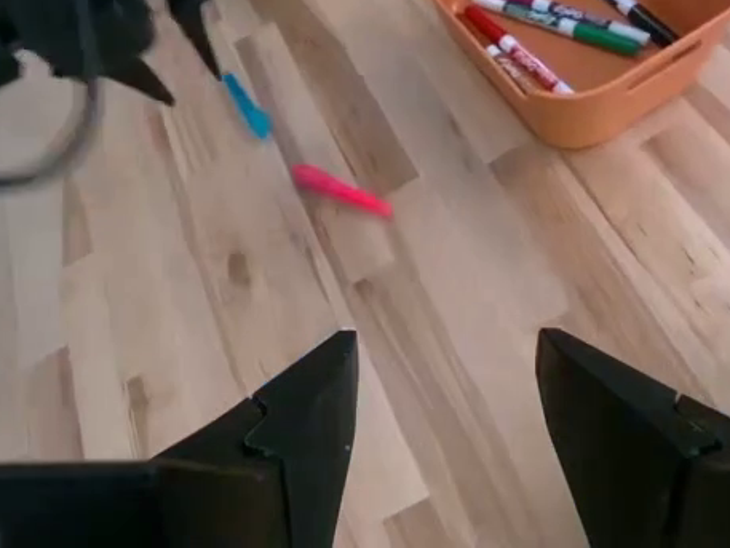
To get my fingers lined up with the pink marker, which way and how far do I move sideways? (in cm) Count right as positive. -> -5.6
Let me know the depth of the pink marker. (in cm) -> 38.3
